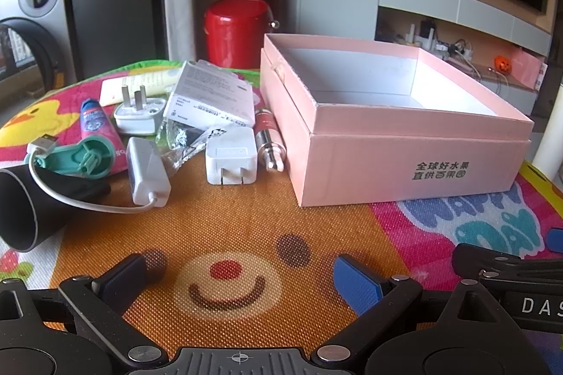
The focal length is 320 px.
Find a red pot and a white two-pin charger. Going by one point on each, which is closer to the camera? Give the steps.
Red pot: at (236, 31), depth ≈ 102.8 cm
White two-pin charger: at (232, 158), depth ≈ 20.2 cm
Compare the depths: 20.2 < 102.8
Answer: white two-pin charger
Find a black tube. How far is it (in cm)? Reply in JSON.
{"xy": [17, 207], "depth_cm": 15.6}
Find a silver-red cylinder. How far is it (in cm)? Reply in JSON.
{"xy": [269, 141], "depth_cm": 22.5}
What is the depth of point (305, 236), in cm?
17.7
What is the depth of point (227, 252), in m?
0.168
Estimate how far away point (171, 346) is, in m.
0.123
